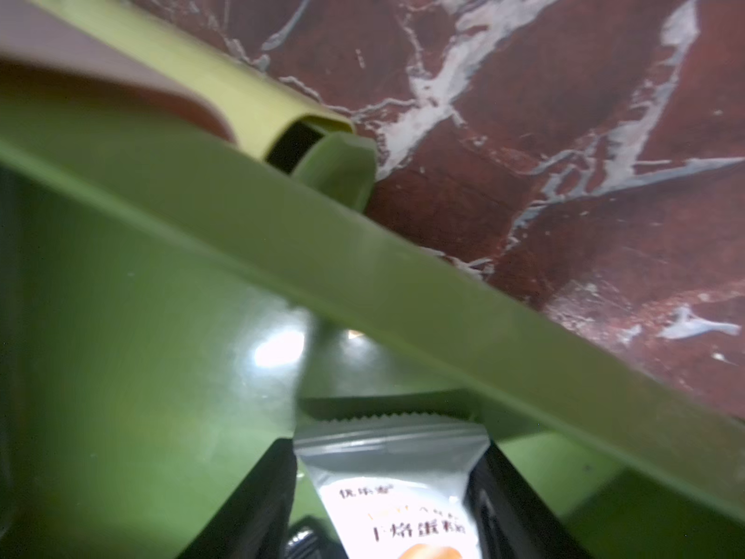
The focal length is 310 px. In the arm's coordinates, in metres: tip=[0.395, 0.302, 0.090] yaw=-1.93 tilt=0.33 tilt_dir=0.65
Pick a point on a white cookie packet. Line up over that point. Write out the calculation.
White cookie packet: pixel (389, 468)
Where the gripper would land: (382, 454)
Error right in the picture ≈ 0.004 m
Error up in the picture ≈ 0.000 m
Picture right, in the arm's axes = (cos(yaw), sin(yaw)) = (cos(-1.93), sin(-1.93)) = (-0.352, -0.936)
Picture up, in the arm's axes = (-sin(yaw), cos(yaw)) = (0.936, -0.352)
Move = error right · picture right + error up · picture up = 0.004 · (-0.352, -0.936) + 0.000 · (0.936, -0.352) = (-0.001, -0.004) m
Goal = tip + move = (0.395, 0.302) + (-0.001, -0.004) = (0.394, 0.298) m
Length of the move = √((-0.001)² + (-0.004)²) = 0.004 m
Lined up already (within 0.02 m)? 0.004 < 0.02, so yes
